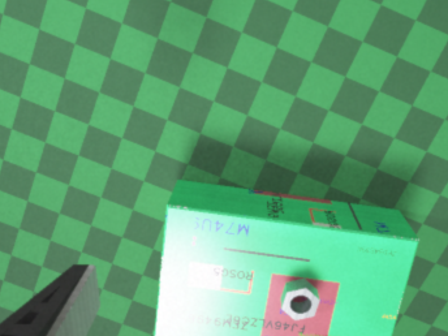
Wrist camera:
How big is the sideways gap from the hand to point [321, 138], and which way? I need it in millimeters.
19 millimeters right to line up with point [321, 138].
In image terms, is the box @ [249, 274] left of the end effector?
yep
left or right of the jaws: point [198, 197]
Left!
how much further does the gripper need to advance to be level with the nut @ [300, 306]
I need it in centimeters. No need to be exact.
4 centimeters in the pointing direction.
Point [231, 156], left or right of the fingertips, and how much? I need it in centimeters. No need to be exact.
From here, 2 centimeters left.
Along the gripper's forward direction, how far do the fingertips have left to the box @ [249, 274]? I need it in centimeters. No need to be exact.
4 centimeters.
